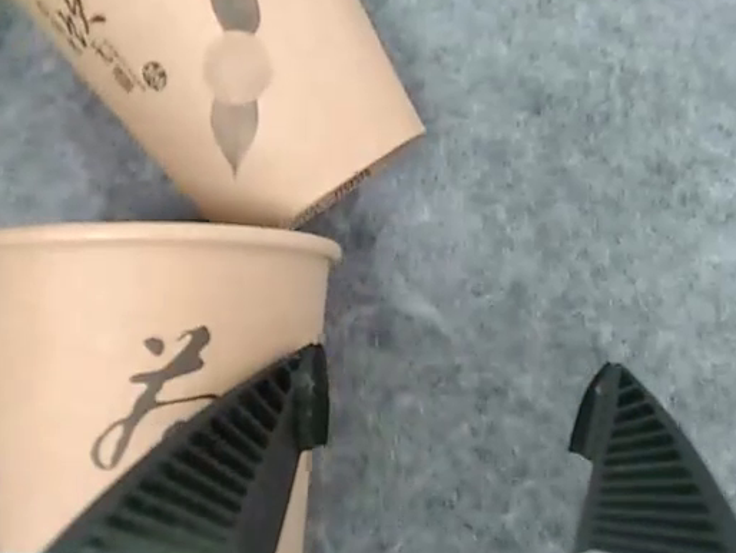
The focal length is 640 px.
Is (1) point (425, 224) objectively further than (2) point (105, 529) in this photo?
Yes

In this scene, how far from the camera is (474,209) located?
18.5 centimetres

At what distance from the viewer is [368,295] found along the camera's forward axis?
0.175 m

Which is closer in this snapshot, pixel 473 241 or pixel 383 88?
pixel 383 88

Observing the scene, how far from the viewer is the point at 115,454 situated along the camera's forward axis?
0.104 metres

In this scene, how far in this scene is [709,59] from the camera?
20.8 cm

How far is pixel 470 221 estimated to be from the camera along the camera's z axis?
0.184 metres

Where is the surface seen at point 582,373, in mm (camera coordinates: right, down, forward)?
(60, 27, 181)

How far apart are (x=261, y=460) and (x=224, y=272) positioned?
31mm

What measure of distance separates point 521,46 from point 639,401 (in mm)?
123

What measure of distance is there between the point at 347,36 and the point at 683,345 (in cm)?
13.1

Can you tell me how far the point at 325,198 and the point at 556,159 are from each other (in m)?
0.087

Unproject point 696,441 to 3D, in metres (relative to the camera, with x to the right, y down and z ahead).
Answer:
(0.094, 0.047, 0.185)

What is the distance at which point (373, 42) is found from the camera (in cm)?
13.9

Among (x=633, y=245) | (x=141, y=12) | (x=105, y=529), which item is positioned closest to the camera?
(x=105, y=529)

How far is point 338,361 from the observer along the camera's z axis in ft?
0.560

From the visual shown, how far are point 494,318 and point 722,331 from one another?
0.232ft

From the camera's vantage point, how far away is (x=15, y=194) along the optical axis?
0.163m

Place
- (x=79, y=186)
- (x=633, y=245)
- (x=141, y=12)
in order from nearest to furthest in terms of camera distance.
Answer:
1. (x=141, y=12)
2. (x=79, y=186)
3. (x=633, y=245)

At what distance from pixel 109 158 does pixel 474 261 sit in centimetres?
10.2

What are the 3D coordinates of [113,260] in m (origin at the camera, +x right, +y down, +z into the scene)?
(-0.039, -0.003, 0.099)

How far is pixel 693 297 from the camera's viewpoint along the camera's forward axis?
0.192 m

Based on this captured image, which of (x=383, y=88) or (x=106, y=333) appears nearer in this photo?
(x=106, y=333)
